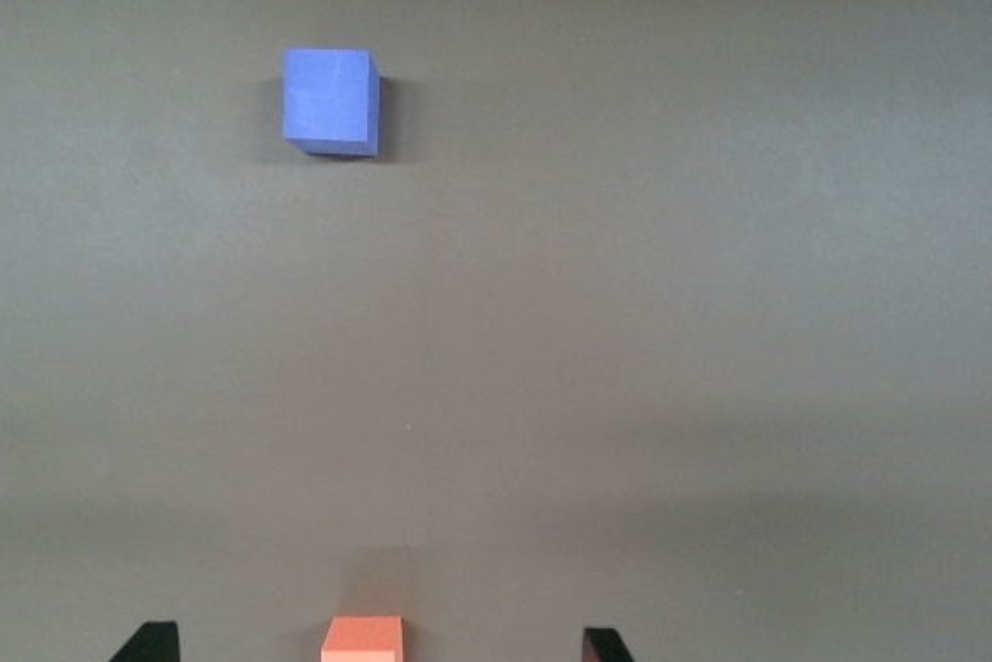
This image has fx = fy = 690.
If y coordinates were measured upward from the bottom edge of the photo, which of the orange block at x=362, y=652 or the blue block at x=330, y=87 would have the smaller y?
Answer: The orange block
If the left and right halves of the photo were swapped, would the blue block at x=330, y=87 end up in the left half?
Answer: No
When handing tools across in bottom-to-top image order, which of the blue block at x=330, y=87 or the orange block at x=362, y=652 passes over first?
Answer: The orange block
